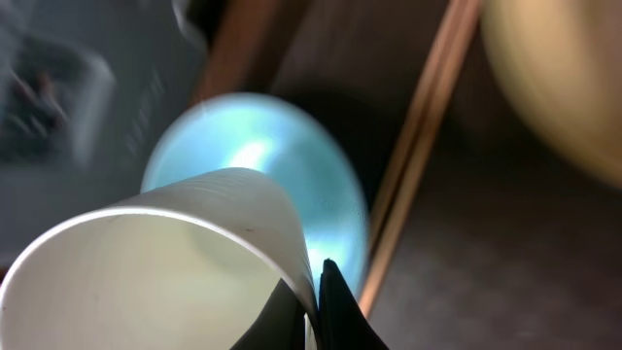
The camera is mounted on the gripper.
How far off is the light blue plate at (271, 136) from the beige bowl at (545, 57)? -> The segment joining the beige bowl at (545, 57) and the light blue plate at (271, 136) has a length of 14.1 centimeters.
